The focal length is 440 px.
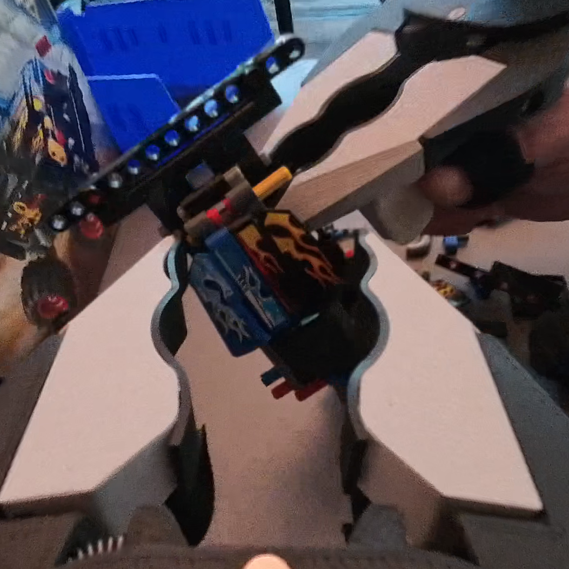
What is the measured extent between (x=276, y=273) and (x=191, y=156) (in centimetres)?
4.8

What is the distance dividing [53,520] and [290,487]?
0.183m

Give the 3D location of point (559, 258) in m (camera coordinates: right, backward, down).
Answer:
(0.180, -0.292, -0.017)

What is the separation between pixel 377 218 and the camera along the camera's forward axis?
17.3 cm

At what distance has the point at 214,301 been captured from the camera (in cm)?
13.7

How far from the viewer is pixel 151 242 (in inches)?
14.64

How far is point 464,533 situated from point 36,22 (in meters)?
0.381

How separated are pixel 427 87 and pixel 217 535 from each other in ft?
0.715

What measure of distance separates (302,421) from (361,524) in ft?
0.629

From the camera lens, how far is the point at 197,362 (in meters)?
0.282

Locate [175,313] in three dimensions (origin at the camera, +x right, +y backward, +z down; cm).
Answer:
(-2.7, -10.4, 0.7)

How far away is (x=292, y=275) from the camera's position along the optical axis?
13.4 centimetres

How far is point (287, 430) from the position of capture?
9.58 inches

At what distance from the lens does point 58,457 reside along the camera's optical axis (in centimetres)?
6.6

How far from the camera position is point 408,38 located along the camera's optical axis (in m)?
0.179

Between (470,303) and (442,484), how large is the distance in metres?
0.236

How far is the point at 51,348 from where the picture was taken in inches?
3.39

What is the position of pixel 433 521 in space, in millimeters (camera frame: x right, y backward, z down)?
(21, -64, 34)
